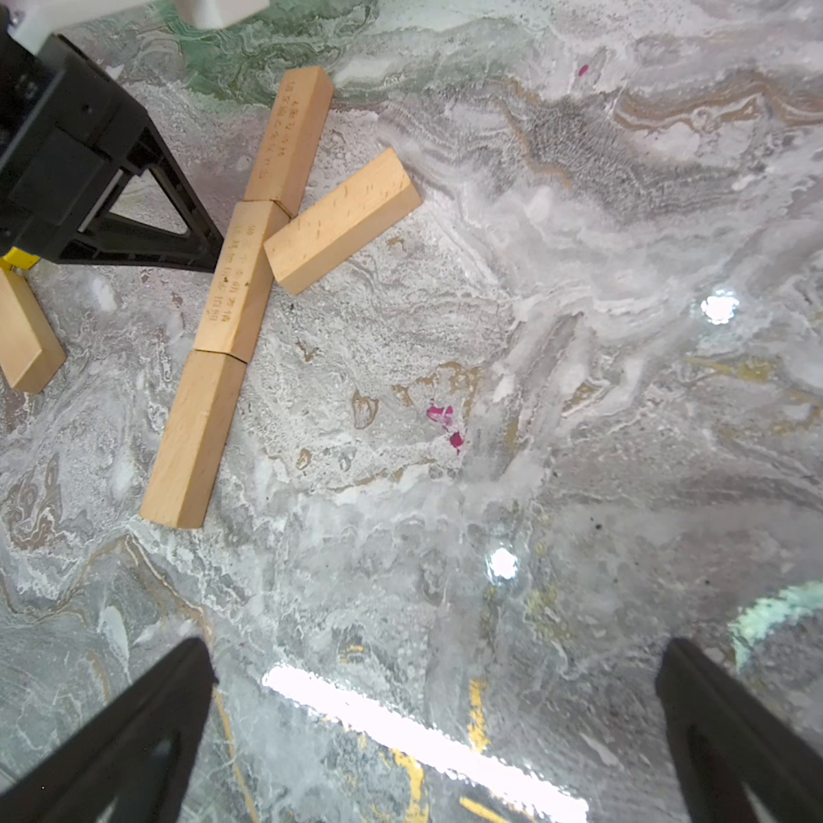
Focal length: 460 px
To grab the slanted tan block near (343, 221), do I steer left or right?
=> left
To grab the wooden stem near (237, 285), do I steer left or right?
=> left
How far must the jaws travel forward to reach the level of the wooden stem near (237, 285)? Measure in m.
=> roughly 0.16m
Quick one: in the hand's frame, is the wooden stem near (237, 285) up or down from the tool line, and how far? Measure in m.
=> 0.04m up
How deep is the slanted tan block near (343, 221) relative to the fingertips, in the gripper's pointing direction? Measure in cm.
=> roughly 16cm
